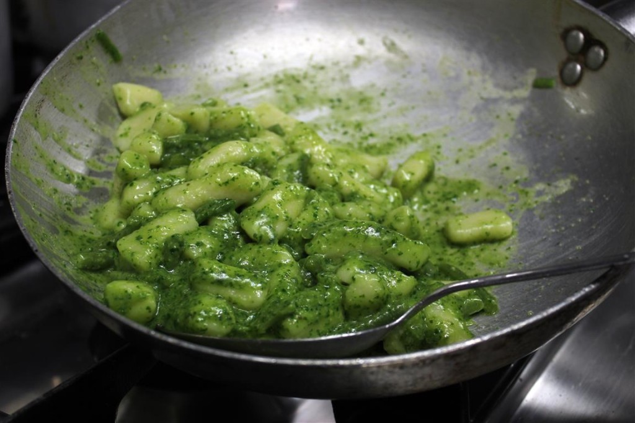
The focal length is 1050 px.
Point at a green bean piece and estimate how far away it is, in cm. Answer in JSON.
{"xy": [214, 209], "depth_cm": 47.6}
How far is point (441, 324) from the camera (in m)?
0.444
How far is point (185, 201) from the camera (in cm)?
47.8
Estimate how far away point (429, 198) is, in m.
0.539
